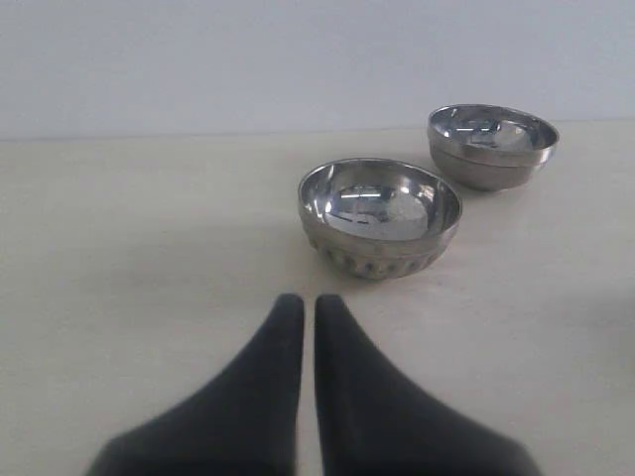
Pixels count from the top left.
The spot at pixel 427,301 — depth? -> about 394 millimetres
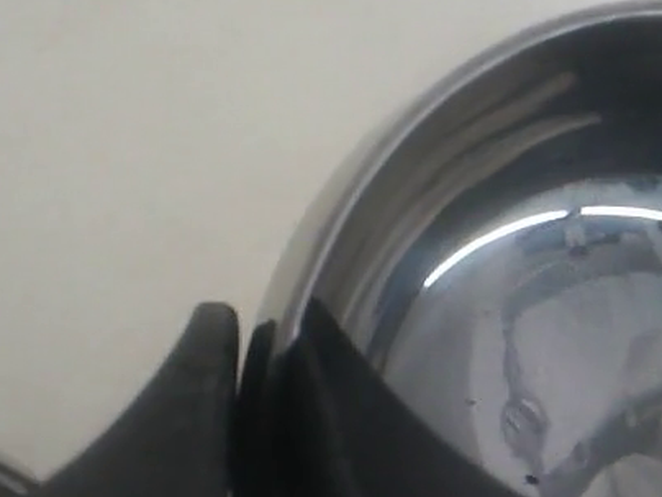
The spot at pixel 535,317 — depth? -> about 172 millimetres
